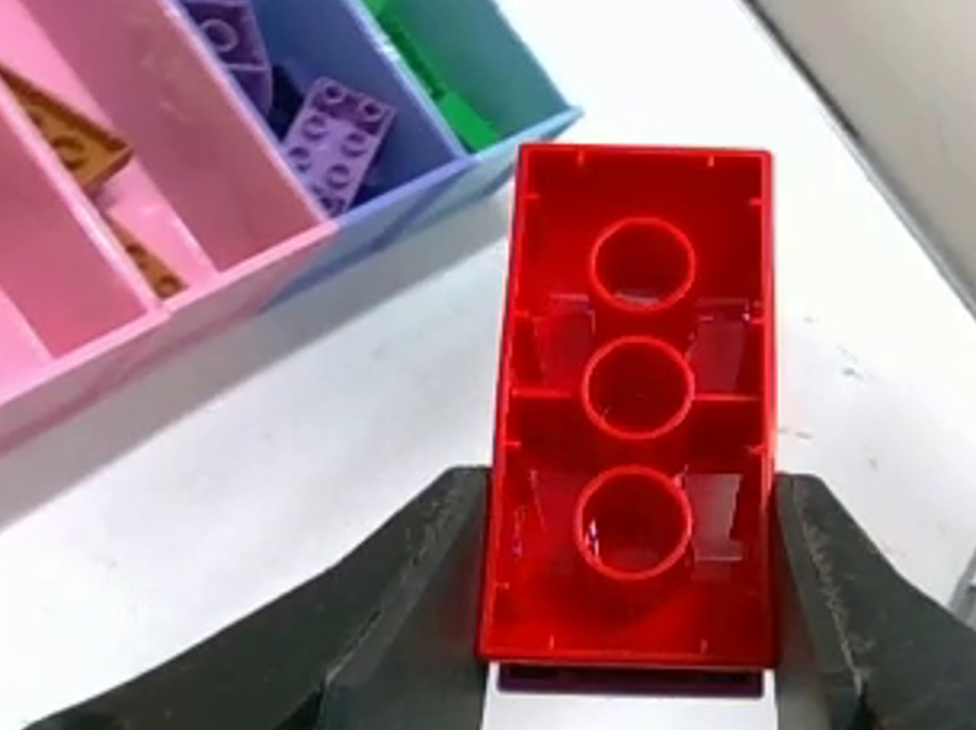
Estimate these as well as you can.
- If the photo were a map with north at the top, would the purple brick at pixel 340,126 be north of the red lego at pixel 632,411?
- Yes
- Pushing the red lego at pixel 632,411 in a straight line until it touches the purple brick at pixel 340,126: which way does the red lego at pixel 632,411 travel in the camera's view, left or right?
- Left
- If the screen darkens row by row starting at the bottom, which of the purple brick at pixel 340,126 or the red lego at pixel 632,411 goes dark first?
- The red lego
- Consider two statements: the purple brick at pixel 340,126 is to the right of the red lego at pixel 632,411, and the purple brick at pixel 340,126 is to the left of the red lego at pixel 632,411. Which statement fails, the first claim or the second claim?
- The first claim
